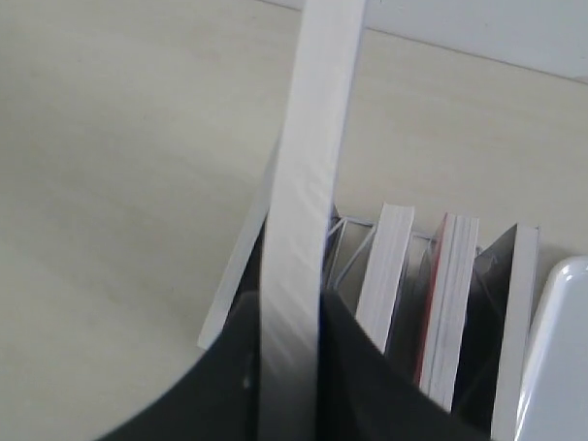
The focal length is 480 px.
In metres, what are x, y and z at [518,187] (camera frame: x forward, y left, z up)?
(0.475, -0.221, 0.033)

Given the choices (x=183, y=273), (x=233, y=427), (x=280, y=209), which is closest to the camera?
(x=233, y=427)

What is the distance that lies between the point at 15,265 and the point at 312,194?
550 millimetres

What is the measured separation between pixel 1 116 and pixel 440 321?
61.2 cm

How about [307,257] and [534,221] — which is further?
[534,221]

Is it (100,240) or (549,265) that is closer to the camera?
(549,265)

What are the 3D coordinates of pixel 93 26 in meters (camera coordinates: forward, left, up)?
(0.640, 0.271, 0.262)

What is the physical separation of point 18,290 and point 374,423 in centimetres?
55.6

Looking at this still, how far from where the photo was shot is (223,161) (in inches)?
21.13

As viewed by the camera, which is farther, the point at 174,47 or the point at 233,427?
the point at 174,47

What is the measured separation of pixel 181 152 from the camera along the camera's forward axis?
0.55m

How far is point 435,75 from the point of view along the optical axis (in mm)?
530

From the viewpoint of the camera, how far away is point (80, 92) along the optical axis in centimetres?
60.5

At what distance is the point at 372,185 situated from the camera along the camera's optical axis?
50.0 centimetres

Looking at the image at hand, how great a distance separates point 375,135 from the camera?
1.699ft

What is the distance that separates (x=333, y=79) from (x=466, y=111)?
1.528 feet

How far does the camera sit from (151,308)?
49.5 cm

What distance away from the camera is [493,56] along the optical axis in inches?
20.38

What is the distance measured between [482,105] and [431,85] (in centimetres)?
5.8

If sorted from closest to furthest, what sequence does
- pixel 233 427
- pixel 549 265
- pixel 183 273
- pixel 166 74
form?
pixel 233 427 < pixel 549 265 < pixel 183 273 < pixel 166 74

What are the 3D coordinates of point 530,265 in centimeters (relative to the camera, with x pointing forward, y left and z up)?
(25.1, -12.2, -2.3)

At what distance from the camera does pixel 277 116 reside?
1.788 feet

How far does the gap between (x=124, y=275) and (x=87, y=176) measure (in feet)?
0.44
